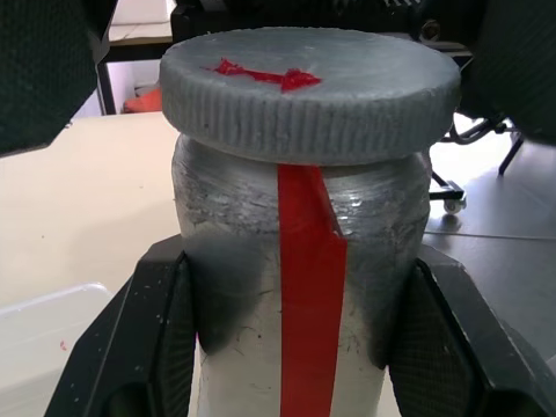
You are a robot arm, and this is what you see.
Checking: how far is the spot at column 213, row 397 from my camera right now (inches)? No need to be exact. Approximately 4 inches
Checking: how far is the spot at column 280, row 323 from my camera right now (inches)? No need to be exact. Approximately 3 inches
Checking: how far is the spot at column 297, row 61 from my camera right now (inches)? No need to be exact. Approximately 3 inches
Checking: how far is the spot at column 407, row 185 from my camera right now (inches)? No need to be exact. Approximately 3 inches
